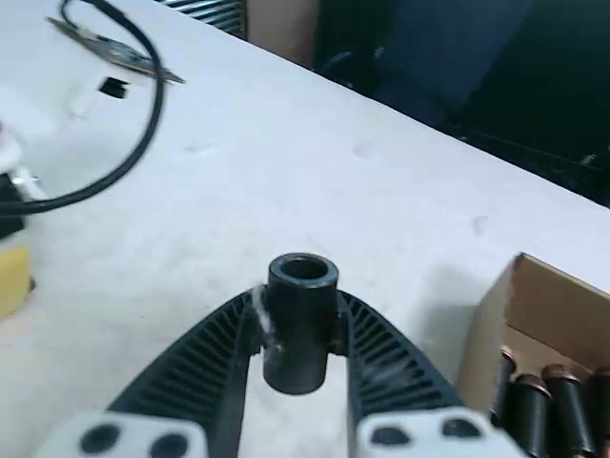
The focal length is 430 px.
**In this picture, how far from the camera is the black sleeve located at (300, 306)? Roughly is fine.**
roughly 12 cm

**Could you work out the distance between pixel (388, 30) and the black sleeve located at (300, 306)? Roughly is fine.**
roughly 44 cm

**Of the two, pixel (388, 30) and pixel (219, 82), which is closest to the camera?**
pixel (219, 82)

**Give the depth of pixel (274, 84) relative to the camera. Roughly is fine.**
roughly 42 cm

